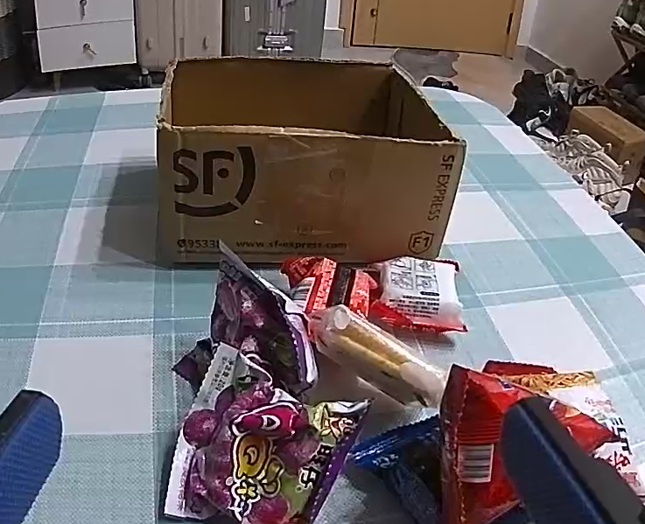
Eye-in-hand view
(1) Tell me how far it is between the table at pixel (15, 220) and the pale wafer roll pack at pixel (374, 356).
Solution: 38.2cm
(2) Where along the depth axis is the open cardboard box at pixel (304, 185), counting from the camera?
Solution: 40.6cm
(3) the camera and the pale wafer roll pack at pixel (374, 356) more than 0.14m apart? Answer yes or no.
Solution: yes
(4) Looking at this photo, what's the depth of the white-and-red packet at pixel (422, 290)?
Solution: 40.7cm
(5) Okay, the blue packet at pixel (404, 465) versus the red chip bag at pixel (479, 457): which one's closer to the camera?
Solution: the red chip bag
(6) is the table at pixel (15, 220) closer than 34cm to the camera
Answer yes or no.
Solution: no
